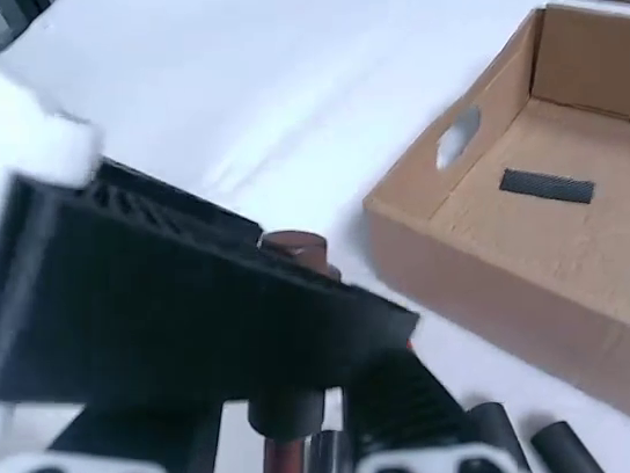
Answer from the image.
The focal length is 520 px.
The point at (68, 45) and the point at (440, 49): which is further from the camera? Answer: point at (68, 45)
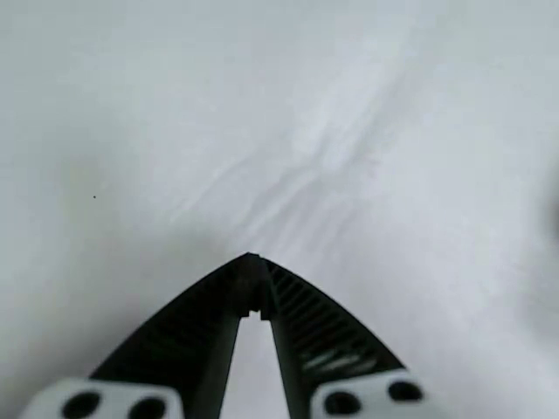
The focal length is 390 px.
The point at (417, 73) and the point at (31, 179): which is further from the camera? Answer: point at (417, 73)
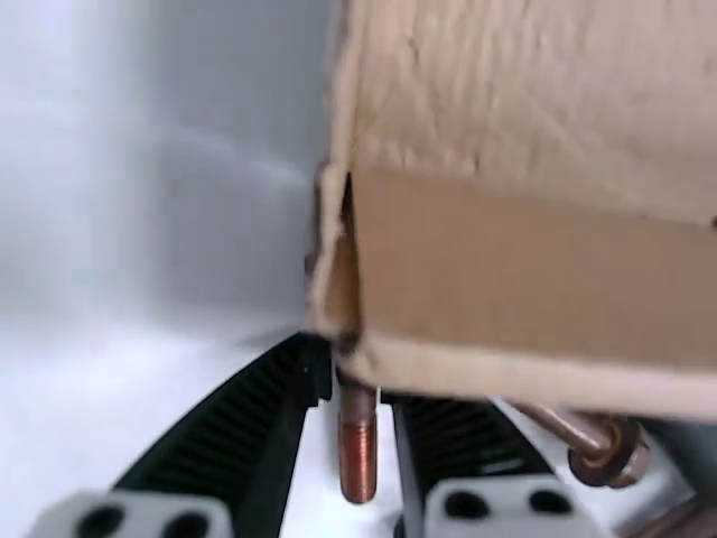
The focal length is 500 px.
The point at (608, 493) and the point at (206, 522): which is further from the camera? Answer: point at (608, 493)
